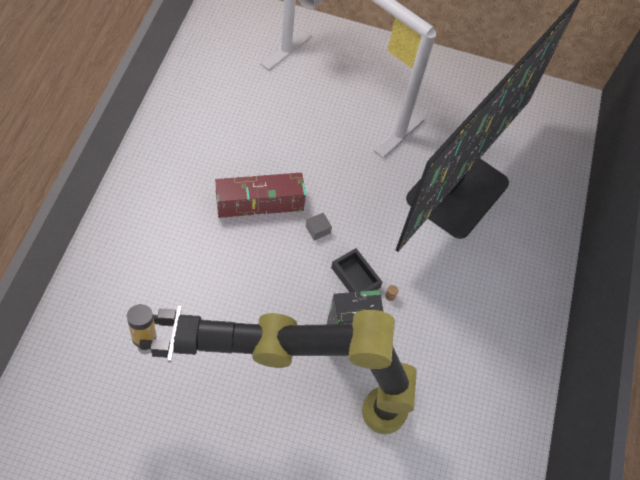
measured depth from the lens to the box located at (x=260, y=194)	177 centimetres
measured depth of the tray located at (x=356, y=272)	177 centimetres
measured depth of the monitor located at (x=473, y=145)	166 centimetres
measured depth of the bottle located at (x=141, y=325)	136 centimetres
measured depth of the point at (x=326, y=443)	159 centimetres
